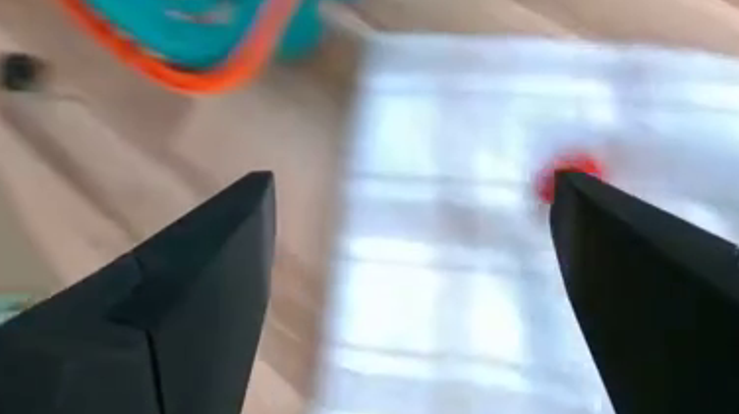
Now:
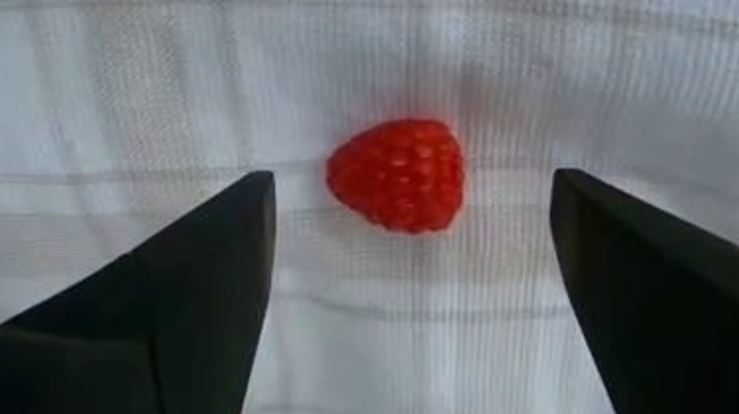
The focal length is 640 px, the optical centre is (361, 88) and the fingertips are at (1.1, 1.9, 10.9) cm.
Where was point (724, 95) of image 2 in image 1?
[734, 140]
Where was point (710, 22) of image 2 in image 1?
[720, 108]
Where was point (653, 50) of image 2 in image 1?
[696, 121]
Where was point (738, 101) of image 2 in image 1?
out of view
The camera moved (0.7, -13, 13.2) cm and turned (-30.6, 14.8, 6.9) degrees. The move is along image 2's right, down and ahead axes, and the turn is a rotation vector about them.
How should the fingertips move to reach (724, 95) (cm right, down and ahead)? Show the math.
Match in image 1: (734, 140)
Lens distortion: small
Corrected for the turn = (734, 140) rotated by (30.6, -14.8, -6.9) degrees = (547, -248)
Parallax in y = -248 − 95 = -343 px
Pixels from centre = -248 − 88 = -336 px
Depth = (focal length × move down − pixels from centre × move ahead) / parallax = (640 × (-13) − (-336) × 13.2) / (-343) = (-8320 − (-4435.2)) / (-343) = -3884.8 / (-343) = 11.3 cm
Right of the camera = (x − centre x) × depth / focal length = (724 − 361) × 11.3 / 640 = 6.4 cm
Down from the camera = (y − centre y) × depth / focal length = (95 − 88) × 11.3 / 640 = 0.1 cm
From the fingertips = (right, down, depth) − fingertips = (6.4, 0.1, 11.3) − (1.1, 1.9, 10.9) = (5.3, -1.8, 0.4) cm
Between the fingers? no
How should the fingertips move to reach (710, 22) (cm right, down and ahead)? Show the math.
Match in image 1: (720, 108)
Lens distortion: small
Corrected for the turn = (720, 108) rotated by (30.6, -14.8, -6.9) degrees = (538, -285)
Parallax in y = -285 − 22 = -307 px
Pixels from centre = -285 − 88 = -373 px
Depth = (focal length × move down − pixels from centre × move ahead) / parallax = (640 × (-13) − (-373) × 13.2) / (-307) = (-8320 − (-4923.6)) / (-307) = -3396.4 / (-307) = 11.1 cm
Right of the camera = (x − centre x) × depth / focal length = (710 − 361) × 11.1 / 640 = 6.1 cm
Down from the camera = (y − centre y) × depth / focal length = (22 − 88) × 11.1 / 640 = -1.1 cm
From the fingertips = (right, down, depth) − fingertips = (6.1, -1.1, 11.1) − (1.1, 1.9, 10.9) = (5.0, -3.0, 0.2) cm
Between the fingers? no
